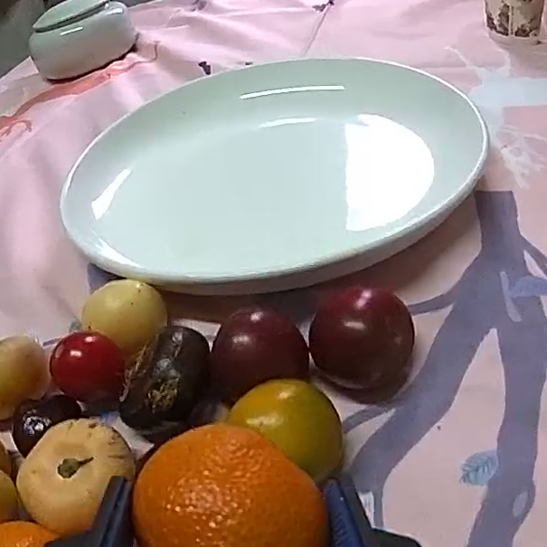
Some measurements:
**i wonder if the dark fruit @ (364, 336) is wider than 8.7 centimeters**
No.

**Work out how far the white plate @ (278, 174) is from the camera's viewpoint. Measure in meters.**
Approx. 0.333 meters.

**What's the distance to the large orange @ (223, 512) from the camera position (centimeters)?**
Approx. 10.6 centimeters.

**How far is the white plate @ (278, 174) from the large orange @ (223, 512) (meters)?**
Approx. 0.269 meters.

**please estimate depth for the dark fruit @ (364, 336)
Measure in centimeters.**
Approx. 19.9 centimeters.

